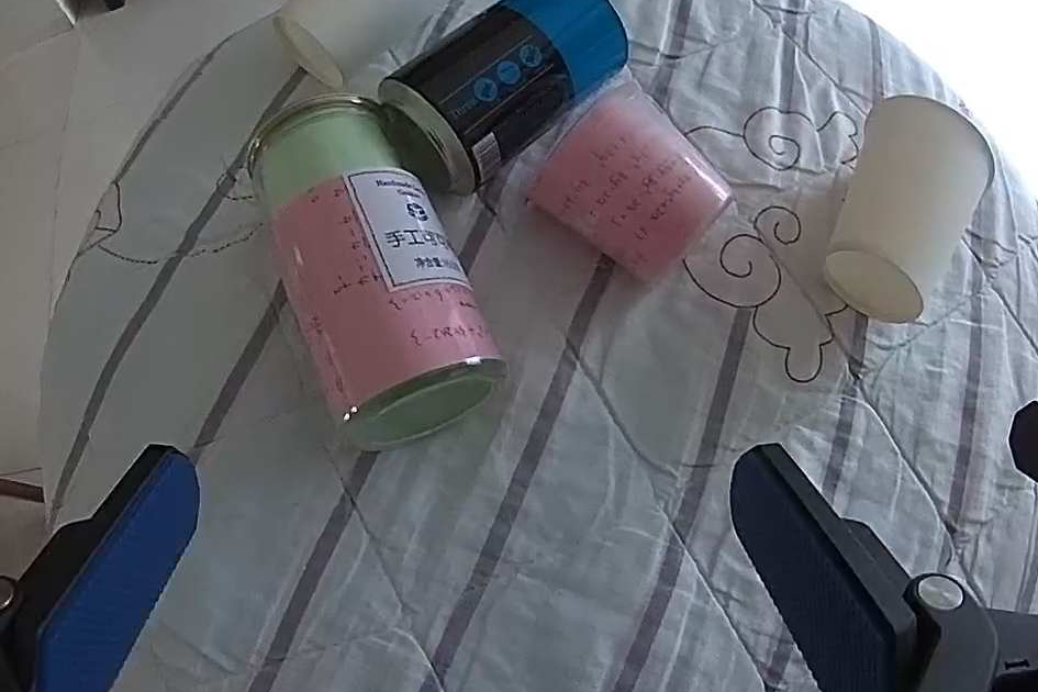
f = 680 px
Can I get the width of the pink cup seen at x=624, y=178? Roughly is fine.
Answer:
67 millimeters
I need the actual distance from the black-and-blue can seen at x=495, y=84 to the pink cup seen at x=624, y=178, not the on-screen one. Roughly is fine.
Answer:
68 millimeters
